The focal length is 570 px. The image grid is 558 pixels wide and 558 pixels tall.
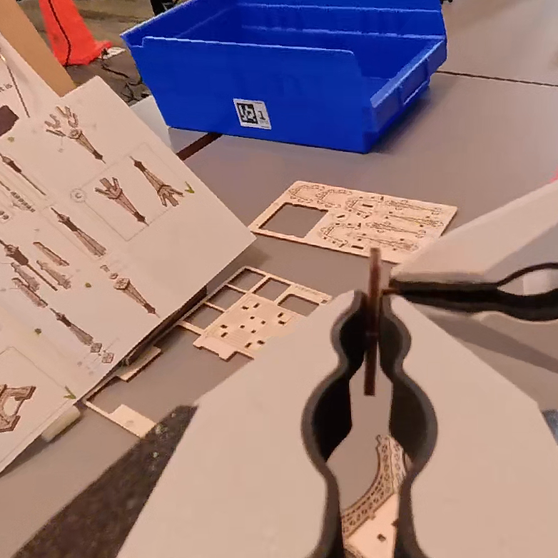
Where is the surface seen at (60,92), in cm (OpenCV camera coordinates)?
(-16.5, -14.1, 51.9)

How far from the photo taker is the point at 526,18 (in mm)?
872

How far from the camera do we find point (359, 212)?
0.52 meters

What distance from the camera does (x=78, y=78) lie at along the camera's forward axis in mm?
3433

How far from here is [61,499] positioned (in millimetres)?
340

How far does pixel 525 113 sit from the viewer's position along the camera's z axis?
628mm

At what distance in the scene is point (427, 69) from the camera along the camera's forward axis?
658 mm

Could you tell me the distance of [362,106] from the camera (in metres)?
0.57

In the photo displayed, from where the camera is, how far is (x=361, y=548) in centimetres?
27.1

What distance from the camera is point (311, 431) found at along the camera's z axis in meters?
0.09
